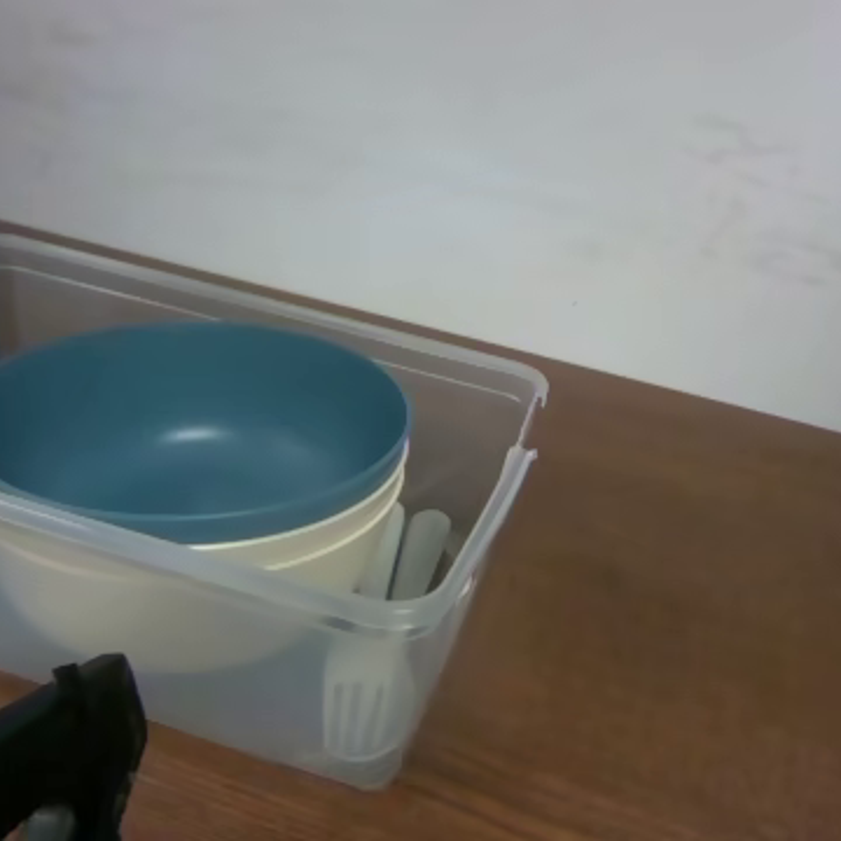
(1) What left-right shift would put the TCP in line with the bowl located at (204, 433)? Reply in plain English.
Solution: Taken left-right from the claw, the bowl located at (204, 433) is located 15.1 centimetres left.
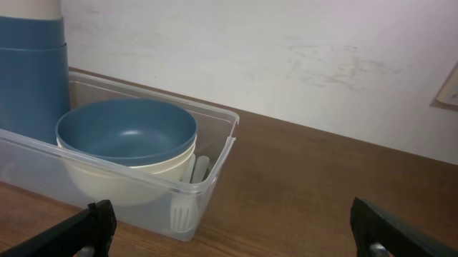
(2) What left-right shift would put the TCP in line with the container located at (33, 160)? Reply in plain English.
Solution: Taken left-right from the claw, the container located at (33, 160) is located 21.0 centimetres left.
